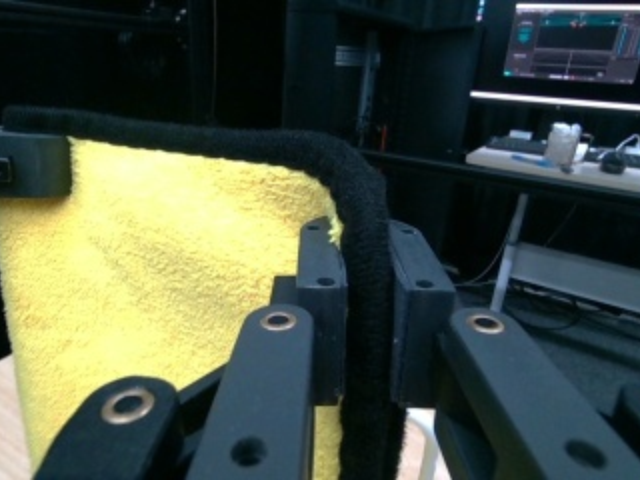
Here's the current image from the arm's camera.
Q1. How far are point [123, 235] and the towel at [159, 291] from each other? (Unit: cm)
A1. They're about 2.5 centimetres apart.

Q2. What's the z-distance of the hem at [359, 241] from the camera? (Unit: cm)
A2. Around 9.1 centimetres.

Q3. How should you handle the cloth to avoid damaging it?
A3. I should keep a firm but gentle grip on its edge and avoid yanking it.

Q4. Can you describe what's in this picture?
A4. A yellow cloth with a black border is held up by my gripper and another dark clamp-like part at the left, with a desk and a lit monitor in the dark background.

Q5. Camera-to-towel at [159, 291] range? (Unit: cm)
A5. Depth: 15.6 centimetres.

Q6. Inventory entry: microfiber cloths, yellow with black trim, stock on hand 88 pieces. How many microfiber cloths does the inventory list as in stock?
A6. 88 pieces

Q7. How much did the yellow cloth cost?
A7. I can't tell its price from the photo.

